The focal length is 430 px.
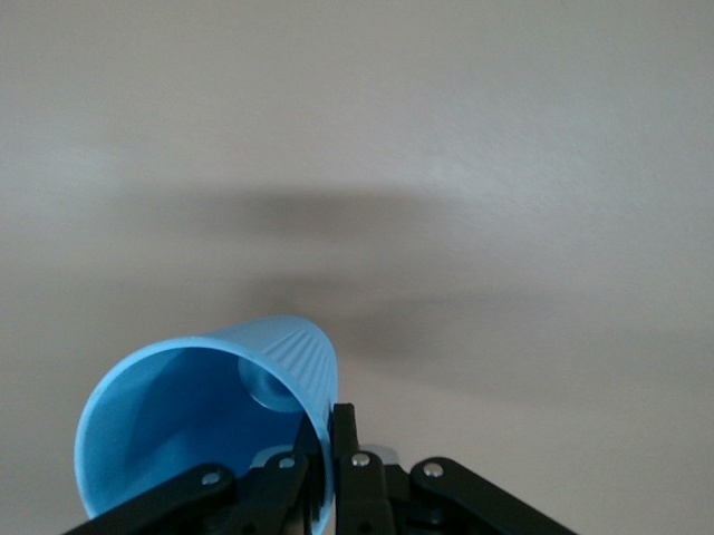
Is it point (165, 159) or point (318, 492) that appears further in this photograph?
point (165, 159)

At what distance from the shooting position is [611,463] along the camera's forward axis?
293 millimetres

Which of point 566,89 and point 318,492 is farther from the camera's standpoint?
point 566,89

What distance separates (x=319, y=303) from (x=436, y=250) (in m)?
0.087

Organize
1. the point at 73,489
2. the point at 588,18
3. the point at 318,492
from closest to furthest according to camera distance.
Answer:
1. the point at 318,492
2. the point at 588,18
3. the point at 73,489

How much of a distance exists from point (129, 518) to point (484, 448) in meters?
0.260

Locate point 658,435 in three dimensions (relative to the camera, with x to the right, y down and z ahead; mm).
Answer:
(201, 112, 287)

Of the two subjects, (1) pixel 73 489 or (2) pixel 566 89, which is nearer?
(2) pixel 566 89

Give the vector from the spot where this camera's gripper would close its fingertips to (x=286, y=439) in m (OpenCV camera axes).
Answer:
(-0.026, 0.026, 0.052)

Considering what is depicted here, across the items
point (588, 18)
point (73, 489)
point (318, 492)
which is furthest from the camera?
point (73, 489)

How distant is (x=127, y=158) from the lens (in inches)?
11.42

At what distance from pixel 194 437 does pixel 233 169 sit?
0.563 feet

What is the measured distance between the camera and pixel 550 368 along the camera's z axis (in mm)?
288

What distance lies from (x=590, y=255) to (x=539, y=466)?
0.150 m

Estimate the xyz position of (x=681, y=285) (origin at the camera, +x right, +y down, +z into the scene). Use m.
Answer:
(0.203, 0.011, 0.270)

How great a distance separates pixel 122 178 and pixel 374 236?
17.7 cm

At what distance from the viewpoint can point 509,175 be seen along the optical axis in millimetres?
270

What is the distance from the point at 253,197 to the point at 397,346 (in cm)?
13.9

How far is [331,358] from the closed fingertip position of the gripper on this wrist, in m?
0.106

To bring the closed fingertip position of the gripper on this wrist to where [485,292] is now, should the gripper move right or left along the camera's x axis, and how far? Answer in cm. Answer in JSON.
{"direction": "right", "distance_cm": 9.4}

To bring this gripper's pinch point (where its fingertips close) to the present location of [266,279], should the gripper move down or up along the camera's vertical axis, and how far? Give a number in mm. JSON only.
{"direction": "up", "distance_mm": 53}

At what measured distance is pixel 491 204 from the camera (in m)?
0.274

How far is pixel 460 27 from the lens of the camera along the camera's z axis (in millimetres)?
257

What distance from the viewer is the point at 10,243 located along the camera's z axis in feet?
1.007

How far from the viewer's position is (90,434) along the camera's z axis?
0.446 feet

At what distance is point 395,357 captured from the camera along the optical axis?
11.68 inches

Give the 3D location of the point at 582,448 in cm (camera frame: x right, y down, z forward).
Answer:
(15.3, 12.3, 29.3)
